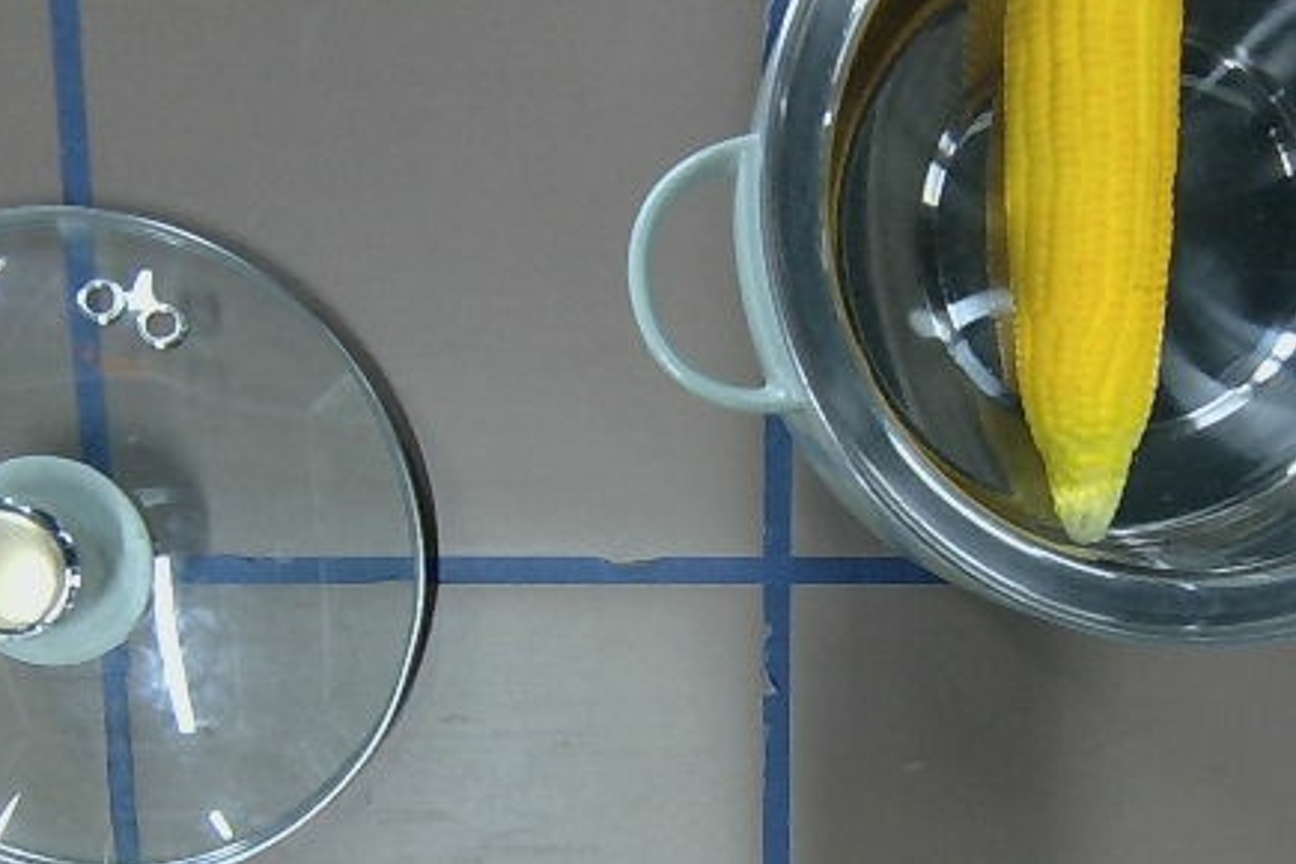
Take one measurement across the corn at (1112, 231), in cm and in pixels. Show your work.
Actual size ≈ 4.8 cm
Edge pixels: (1004, 228), (1171, 233)
Apparent size = √((1171 − 1004)² + (233 − 228)²) = 167 px
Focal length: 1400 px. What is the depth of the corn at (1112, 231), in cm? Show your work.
Distance = focal length × actual size ÷ apparent size = 1400 × 4.8 ÷ 167 = 40.2 cm
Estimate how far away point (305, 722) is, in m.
0.509
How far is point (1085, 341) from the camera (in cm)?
40.2
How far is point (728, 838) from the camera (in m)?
0.521
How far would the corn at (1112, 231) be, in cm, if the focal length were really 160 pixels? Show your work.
Distance = focal length × actual size ÷ apparent size = 160 × 4.8 ÷ 167 = 4.6 cm
